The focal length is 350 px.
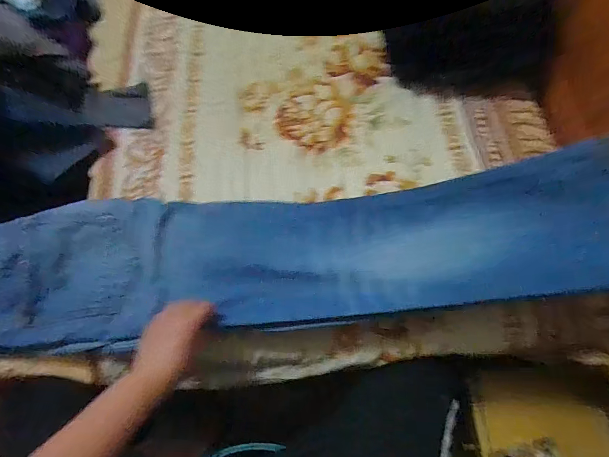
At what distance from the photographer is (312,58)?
2.355 ft

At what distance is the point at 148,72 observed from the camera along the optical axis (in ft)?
2.269

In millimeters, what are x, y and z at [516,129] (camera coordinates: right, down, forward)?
(351, -164, 604)

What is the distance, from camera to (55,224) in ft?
1.668

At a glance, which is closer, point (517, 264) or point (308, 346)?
point (517, 264)

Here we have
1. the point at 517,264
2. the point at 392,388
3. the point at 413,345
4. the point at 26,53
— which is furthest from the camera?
the point at 26,53

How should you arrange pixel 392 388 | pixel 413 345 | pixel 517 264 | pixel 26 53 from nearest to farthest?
pixel 517 264, pixel 413 345, pixel 392 388, pixel 26 53

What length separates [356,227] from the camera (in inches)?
20.09

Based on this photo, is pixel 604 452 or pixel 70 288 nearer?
pixel 70 288

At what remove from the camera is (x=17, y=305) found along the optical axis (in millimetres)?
491

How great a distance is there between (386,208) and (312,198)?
0.130m

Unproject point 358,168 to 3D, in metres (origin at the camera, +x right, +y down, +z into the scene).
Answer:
(0.090, -0.101, 0.604)

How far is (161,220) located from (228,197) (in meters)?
0.114

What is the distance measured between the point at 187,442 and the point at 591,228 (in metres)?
0.794

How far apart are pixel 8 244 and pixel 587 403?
942 millimetres

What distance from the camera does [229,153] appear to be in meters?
0.628

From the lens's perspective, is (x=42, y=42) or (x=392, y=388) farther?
(x=42, y=42)

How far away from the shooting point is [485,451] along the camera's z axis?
0.594 metres

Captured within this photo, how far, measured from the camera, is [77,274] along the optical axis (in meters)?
0.501

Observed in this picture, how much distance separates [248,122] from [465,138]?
0.381m

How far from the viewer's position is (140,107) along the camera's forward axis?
2.157 ft

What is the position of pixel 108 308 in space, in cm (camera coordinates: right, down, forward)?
(-28.1, 11.4, 49.5)

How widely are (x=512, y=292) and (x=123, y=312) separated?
1.684ft
